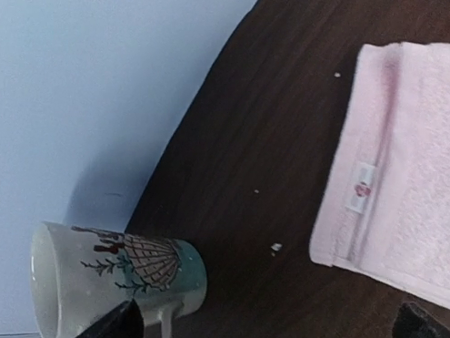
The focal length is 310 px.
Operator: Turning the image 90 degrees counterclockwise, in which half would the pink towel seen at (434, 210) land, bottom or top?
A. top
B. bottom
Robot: A
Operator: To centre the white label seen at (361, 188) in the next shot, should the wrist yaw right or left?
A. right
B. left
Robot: A
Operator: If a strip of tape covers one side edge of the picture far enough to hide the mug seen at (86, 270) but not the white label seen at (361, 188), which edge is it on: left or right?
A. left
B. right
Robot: A
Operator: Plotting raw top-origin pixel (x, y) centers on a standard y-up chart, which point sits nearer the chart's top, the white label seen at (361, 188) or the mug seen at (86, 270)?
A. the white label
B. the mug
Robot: B
